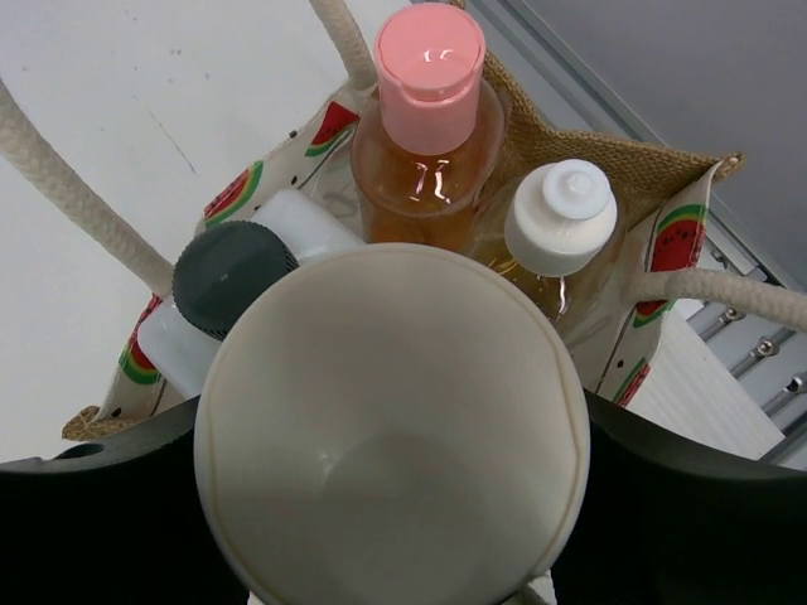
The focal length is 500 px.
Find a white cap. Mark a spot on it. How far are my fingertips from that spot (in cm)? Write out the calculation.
Where the fingertips would meet: at (405, 361), depth ≈ 14.9 cm
White cap: at (561, 217), depth ≈ 14.2 cm
Forward = object depth - fingertip depth = 14.2 - 14.9 = -0.7 cm
Right of the fingertips ≈ 4.5 cm
Down from the fingertips ≈ -4.2 cm
Straight-line distance = sqrt(forward^2 + right^2 + down^2) = sqrt((-0.7)^2 + 4.5^2 + (-4.2)^2) = 6.2 cm
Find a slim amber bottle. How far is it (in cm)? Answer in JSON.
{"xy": [430, 132], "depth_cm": 14.2}
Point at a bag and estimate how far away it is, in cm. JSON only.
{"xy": [662, 183], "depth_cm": 17.6}
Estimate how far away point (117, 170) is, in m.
0.357
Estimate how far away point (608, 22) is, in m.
0.371
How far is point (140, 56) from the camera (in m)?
0.385
